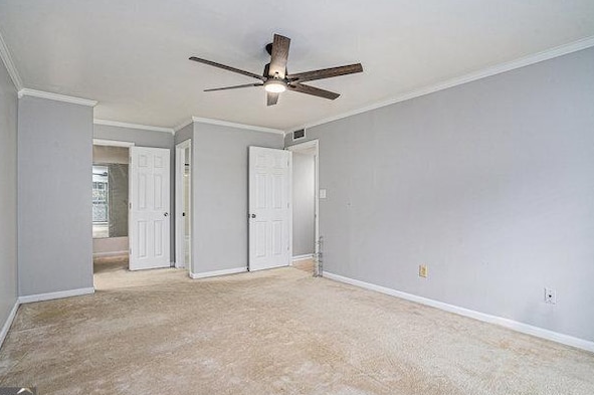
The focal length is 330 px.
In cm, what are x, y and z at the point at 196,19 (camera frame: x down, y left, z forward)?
(-125, 70, 230)

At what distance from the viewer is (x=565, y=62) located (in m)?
2.72

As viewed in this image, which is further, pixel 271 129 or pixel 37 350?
pixel 271 129

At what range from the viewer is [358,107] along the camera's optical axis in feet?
14.5

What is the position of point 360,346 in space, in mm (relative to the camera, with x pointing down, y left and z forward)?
(1197, -510, 2674)

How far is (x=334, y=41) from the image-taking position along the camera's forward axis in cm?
260

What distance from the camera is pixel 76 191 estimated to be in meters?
4.08

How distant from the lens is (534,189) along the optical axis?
9.47 feet

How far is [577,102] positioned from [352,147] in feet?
8.13

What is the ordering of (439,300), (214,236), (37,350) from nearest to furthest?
(37,350) < (439,300) < (214,236)

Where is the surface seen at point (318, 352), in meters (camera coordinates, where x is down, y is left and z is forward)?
(1.19, -0.16, 2.56)

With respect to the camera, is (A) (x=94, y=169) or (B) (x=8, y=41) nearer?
(B) (x=8, y=41)

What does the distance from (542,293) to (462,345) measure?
0.86 meters

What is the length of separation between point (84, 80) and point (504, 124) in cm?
420

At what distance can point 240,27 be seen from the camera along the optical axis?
7.87ft

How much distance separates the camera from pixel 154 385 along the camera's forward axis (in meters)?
2.10

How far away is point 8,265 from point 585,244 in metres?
5.05

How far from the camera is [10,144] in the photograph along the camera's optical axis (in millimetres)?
3234

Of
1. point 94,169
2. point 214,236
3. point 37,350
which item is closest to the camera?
point 37,350

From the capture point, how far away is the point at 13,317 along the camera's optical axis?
326 centimetres

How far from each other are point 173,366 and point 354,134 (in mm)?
3509

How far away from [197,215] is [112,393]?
3109 mm
